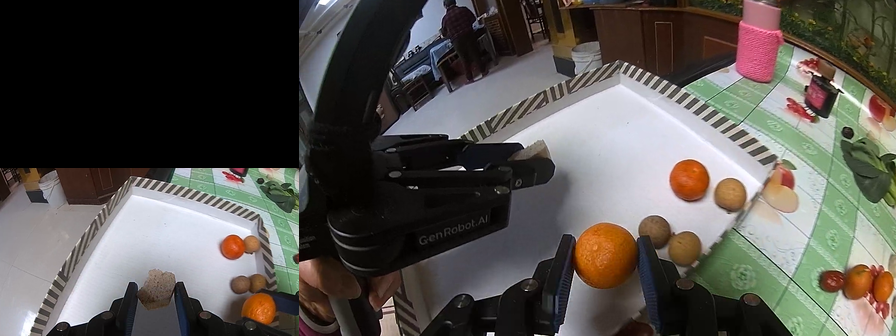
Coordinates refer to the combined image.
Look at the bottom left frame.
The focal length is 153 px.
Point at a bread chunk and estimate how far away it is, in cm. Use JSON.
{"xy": [157, 292], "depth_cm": 11.1}
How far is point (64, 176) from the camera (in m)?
1.19
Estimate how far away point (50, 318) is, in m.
0.11
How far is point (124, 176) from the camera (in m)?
1.35
